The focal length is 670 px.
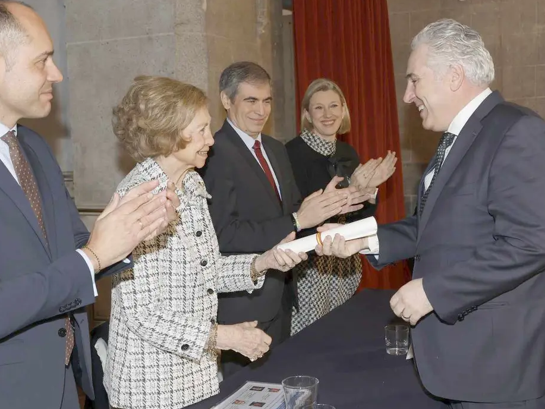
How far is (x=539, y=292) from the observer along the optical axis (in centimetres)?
193

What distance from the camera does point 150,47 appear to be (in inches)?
156

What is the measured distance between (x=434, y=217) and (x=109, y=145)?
263cm

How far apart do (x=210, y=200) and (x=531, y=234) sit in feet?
4.86

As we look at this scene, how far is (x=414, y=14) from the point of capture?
7520 millimetres

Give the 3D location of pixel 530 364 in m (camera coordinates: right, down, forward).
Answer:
(0.73, 0.45, 1.89)

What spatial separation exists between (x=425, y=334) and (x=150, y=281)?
0.85m

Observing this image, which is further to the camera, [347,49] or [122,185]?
[347,49]

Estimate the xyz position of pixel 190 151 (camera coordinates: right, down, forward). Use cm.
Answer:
(-27, -18, 223)

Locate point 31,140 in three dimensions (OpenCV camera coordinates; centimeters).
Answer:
(-72, -19, 199)

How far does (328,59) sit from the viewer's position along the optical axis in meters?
5.29

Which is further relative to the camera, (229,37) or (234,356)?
(229,37)

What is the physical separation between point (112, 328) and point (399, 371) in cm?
95

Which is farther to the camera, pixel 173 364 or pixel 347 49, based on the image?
pixel 347 49

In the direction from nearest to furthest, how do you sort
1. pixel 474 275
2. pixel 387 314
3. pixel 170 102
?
1. pixel 474 275
2. pixel 170 102
3. pixel 387 314

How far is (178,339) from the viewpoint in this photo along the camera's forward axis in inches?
79.5

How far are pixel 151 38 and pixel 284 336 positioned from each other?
1.94 metres

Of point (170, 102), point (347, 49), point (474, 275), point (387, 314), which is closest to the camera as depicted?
point (474, 275)

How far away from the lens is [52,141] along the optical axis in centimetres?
453

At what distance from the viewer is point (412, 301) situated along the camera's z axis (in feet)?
6.34

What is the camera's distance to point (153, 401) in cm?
207

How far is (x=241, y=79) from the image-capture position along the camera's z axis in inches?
129

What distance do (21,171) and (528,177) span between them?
4.54ft
